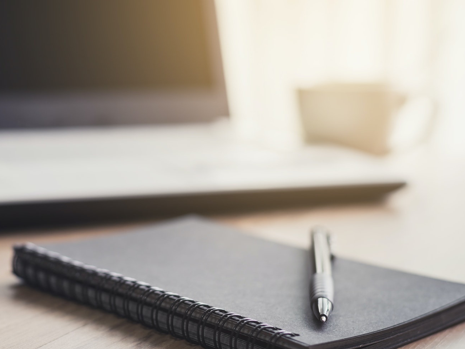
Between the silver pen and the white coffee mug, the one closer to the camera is the silver pen.
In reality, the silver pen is 1.0 cm wide.
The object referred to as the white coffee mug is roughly 12.8 cm long.
